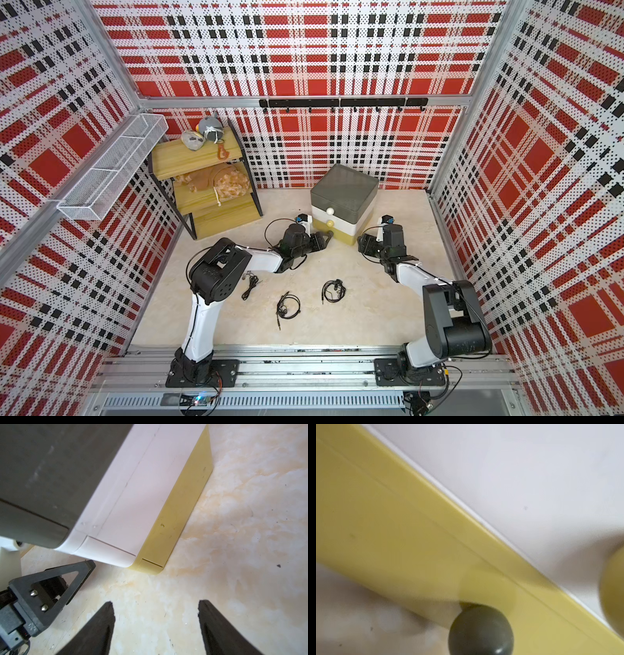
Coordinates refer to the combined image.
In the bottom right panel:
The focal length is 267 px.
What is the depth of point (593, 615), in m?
0.105
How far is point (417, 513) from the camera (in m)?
0.076
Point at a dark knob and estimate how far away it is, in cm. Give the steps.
Location: (481, 647)
Edges: (447, 638), (513, 645)
Apparent span = √((513 − 447)² + (645 − 638)²) = 66 px
Physical span ≈ 2.6 cm
Depth = focal length × physical span / apparent span = 267 × 2.6 / 66 = 10.5 cm
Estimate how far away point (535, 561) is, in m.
0.084
